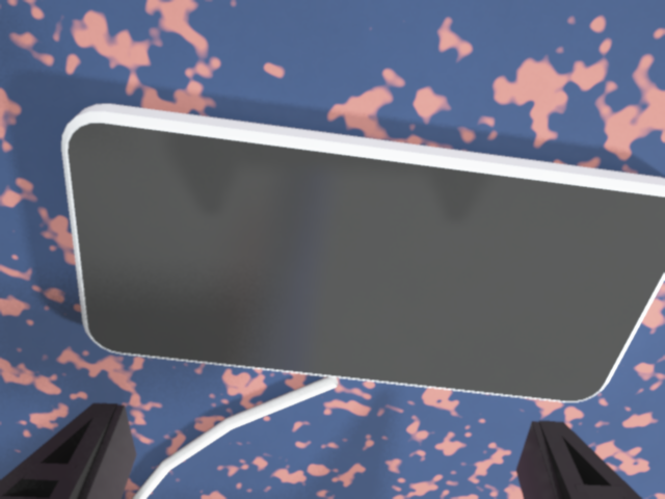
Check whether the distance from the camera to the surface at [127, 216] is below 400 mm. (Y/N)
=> Y.
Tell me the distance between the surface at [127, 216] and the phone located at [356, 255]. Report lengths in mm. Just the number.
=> 58
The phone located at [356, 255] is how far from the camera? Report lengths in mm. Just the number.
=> 153
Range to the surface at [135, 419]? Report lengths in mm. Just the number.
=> 200
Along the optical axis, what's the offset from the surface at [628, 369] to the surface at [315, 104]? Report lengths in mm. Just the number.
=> -45
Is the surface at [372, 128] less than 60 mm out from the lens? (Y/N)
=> N.
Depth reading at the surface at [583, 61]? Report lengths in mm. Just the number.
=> 134
